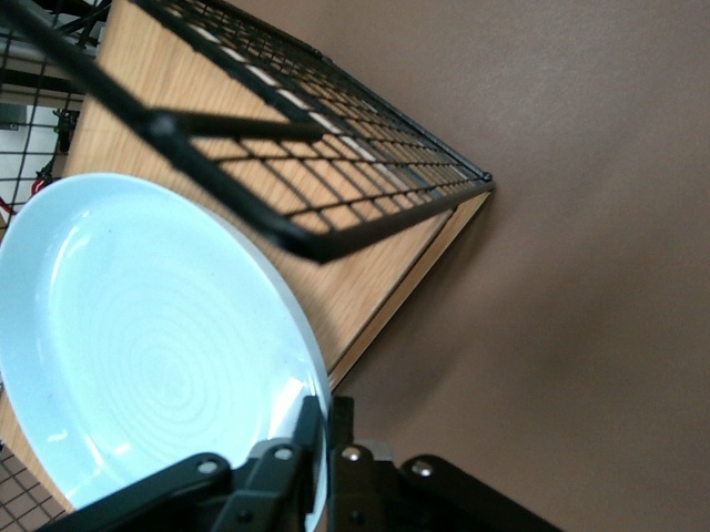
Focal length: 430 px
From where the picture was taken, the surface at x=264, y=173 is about 158 mm away.
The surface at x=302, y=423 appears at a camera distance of 138 mm.
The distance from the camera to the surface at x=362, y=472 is 109 mm.
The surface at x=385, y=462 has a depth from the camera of 121 mm.
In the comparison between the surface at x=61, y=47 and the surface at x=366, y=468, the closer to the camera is the surface at x=61, y=47.
